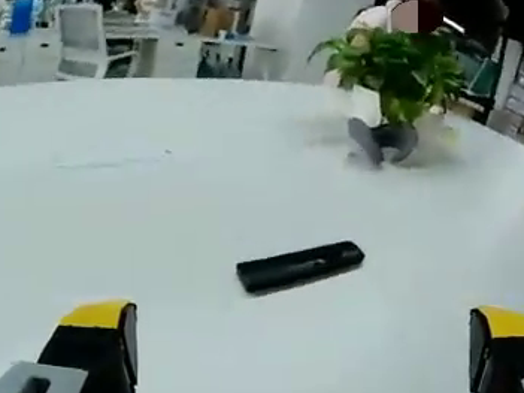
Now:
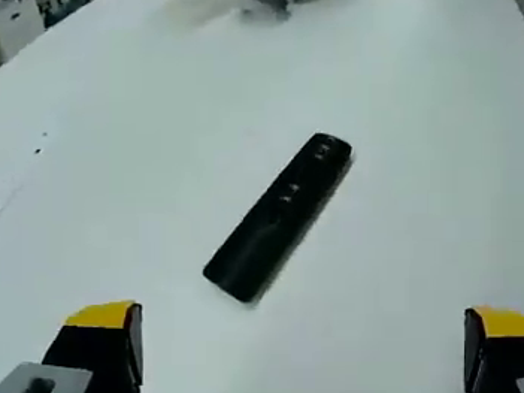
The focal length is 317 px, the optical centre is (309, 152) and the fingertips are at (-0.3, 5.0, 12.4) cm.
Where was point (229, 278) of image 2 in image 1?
[251, 278]
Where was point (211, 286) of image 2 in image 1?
[235, 273]
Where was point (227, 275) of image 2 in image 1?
[251, 276]
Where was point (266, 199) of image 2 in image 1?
[299, 255]
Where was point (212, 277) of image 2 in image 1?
[241, 270]
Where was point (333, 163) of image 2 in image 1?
[348, 261]
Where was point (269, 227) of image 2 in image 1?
[291, 267]
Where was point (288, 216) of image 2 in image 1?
[308, 270]
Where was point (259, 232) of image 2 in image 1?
[288, 267]
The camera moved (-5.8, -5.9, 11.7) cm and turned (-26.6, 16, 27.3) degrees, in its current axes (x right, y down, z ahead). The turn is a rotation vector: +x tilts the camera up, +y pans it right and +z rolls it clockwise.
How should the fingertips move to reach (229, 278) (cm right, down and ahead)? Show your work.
In image 1: (251, 278)
Lens distortion: large, but it mostly cancels out here
Corrected for the turn = (251, 278) rotated by (26.6, -16, -27.3) degrees = (195, 165)
Disparity in y = 165 − 278 = -113 px
Pixels from centre = 165 − 152 = 13 px
Depth = (focal length × move down − pixels from centre × move ahead) / disparity = (317 × (-5.9) − 13 × 11.7) / (-113) = (-1870.3 − 152.1) / (-113) = -2022.4 / (-113) = 17.9 cm
Right of the camera ≈ -4.9 cm
Down from the camera ≈ 7.7 cm
Offset = (right, down, depth) − fingertips = (-4.9, 7.7, 17.9) − (-0.3, 5.0, 12.4) = (-4.6, 2.7, 5.5) cm
Is that point where the fingertips would close? no
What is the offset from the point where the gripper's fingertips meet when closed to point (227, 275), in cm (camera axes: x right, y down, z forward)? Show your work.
In image 1: (251, 276)
Lens distortion: large, but it mostly cancels out here
Corrected for the turn = (251, 276) rotated by (26.6, -16, -27.3) degrees = (194, 164)
Disparity in y = 164 − 275 = -111 px
Pixels from centre = 164 − 152 = 12 px
Depth = (focal length × move down − pixels from centre × move ahead) / disparity = (317 × (-5.9) − 12 × 11.7) / (-111) = (-1870.3 − 140.4) / (-111) = -2010.7 / (-111) = 18.1 cm
Right of the camera ≈ -5.1 cm
Down from the camera ≈ 7.6 cm
Offset = (right, down, depth) − fingertips = (-5.1, 7.6, 18.1) − (-0.3, 5.0, 12.4) = (-4.8, 2.6, 5.7) cm
Is that point where the fingertips would close? no
